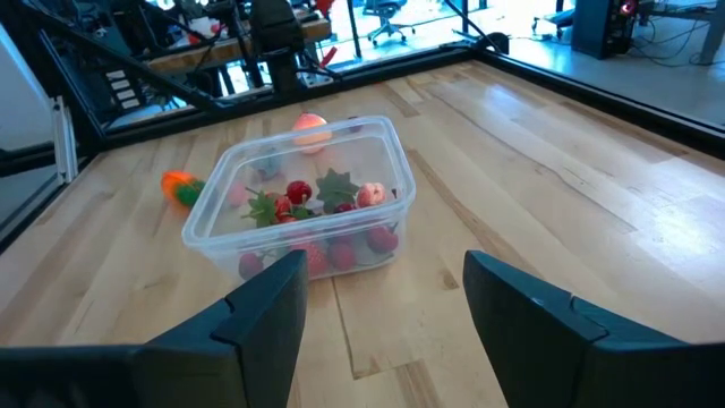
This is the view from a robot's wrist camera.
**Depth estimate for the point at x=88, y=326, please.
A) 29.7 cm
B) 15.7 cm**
A

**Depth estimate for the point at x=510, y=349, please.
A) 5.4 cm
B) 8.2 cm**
B

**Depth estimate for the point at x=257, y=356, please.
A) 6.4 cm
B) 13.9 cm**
A

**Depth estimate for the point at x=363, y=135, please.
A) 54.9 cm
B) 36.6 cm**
B

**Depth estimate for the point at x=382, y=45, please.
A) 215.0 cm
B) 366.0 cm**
B

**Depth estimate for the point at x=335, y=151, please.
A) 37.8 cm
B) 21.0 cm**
A

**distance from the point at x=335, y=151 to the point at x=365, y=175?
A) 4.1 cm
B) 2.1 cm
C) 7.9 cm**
A

